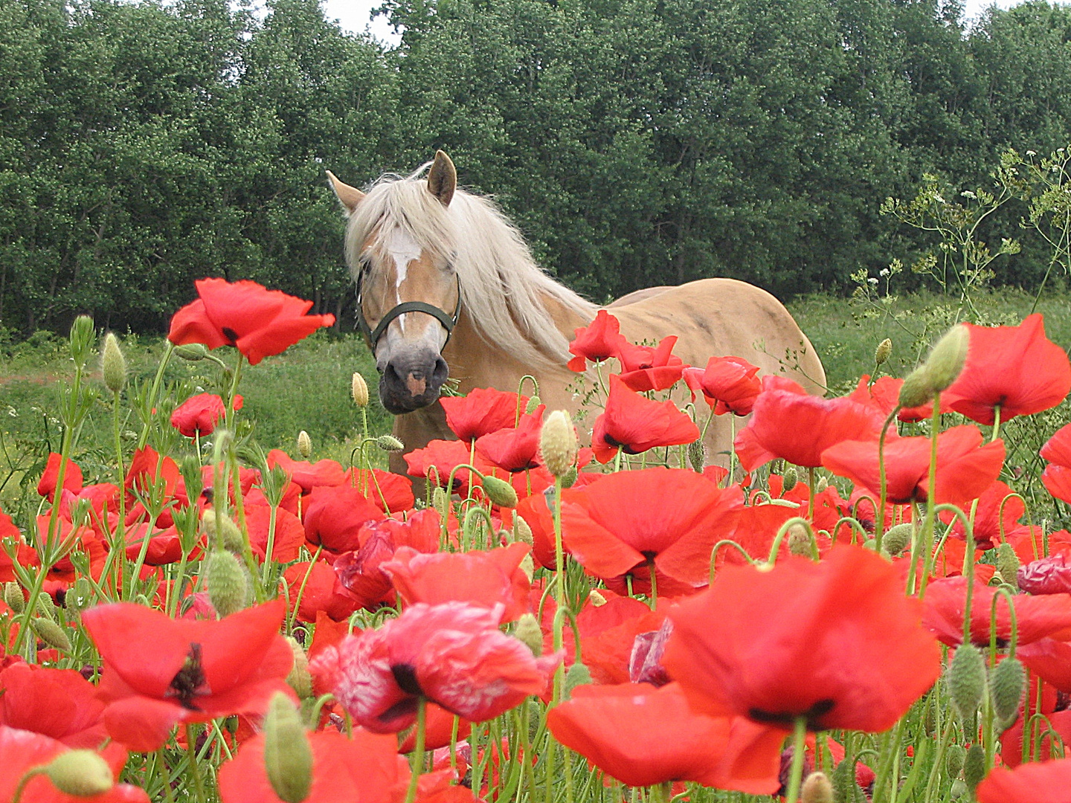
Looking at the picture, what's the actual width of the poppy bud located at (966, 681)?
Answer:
0.5 inches
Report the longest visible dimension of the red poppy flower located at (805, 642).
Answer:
3.0 inches
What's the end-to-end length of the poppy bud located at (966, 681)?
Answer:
1.0 inches
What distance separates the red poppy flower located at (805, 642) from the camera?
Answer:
17.2 inches
